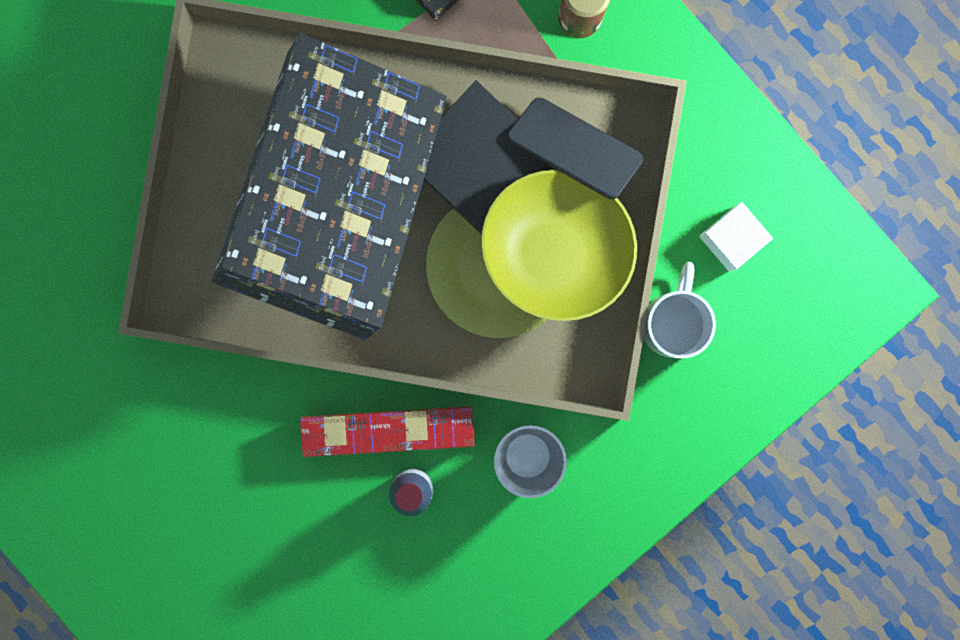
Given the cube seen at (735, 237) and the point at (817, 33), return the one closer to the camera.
The cube seen at (735, 237)
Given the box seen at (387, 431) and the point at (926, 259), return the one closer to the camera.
The box seen at (387, 431)
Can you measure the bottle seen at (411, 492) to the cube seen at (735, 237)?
1.6 feet
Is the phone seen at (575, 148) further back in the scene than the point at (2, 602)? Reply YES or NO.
NO
